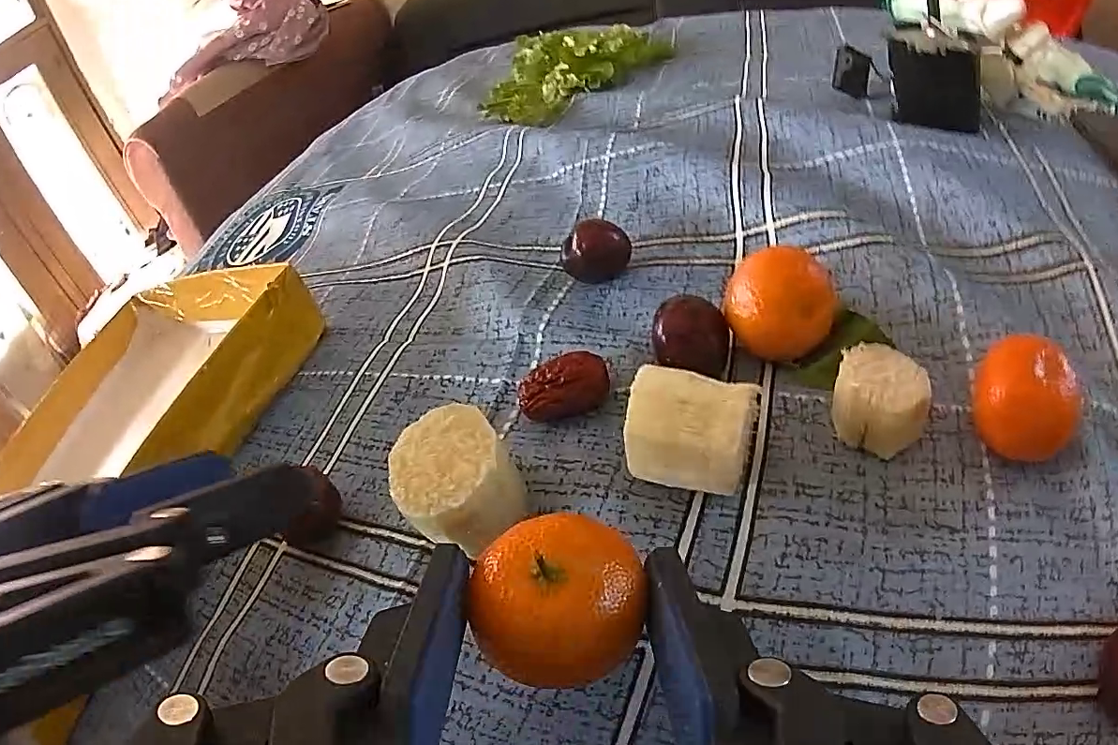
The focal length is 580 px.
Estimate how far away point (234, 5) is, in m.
1.074
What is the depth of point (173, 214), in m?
1.163
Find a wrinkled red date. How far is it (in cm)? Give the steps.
Position in the image: (564, 385)
Edge pixels: (518, 399), (610, 373)
Apparent size = sqrt((610 - 518)^2 + (399 - 373)^2) = 96 px
True size: about 3.1 cm
Distance from the camera = focal length * true size / apparent size = 580 * 3.1 / 96 = 18.7 cm
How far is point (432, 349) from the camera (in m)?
0.237
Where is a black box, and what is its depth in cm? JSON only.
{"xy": [934, 82], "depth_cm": 21.8}
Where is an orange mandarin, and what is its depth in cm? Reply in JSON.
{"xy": [554, 598], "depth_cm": 10.2}
